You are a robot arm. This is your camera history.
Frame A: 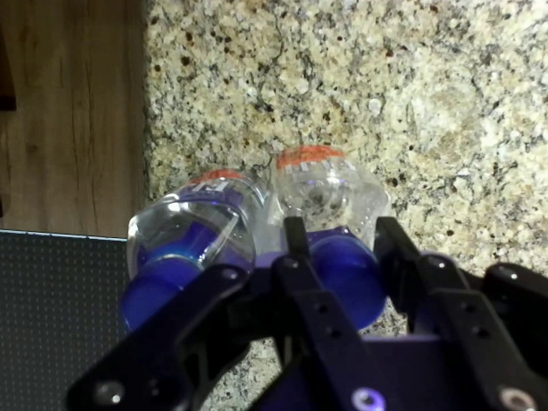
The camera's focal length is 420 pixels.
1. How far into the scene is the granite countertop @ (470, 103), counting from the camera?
308 millimetres
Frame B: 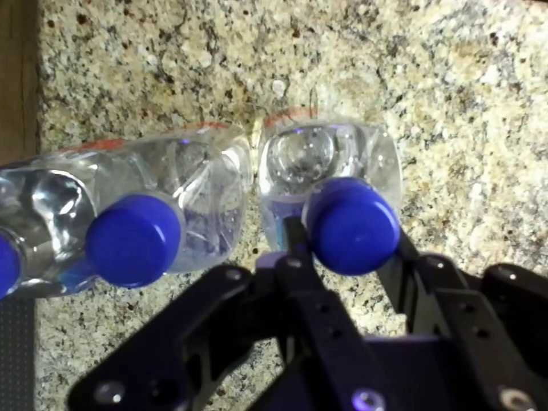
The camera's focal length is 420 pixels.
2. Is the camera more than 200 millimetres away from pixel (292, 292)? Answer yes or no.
no
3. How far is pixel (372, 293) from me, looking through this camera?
341 millimetres
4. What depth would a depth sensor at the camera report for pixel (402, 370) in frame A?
87 millimetres
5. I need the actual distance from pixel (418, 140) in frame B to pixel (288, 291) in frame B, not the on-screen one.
234 millimetres
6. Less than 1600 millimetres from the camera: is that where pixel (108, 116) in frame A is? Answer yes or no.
yes
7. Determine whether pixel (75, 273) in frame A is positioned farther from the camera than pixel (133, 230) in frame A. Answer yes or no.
yes
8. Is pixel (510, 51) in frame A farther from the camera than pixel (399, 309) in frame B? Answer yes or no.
yes
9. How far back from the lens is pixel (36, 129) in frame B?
312 millimetres
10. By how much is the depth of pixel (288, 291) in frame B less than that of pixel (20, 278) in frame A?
1190 millimetres
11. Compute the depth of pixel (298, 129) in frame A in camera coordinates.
317 millimetres
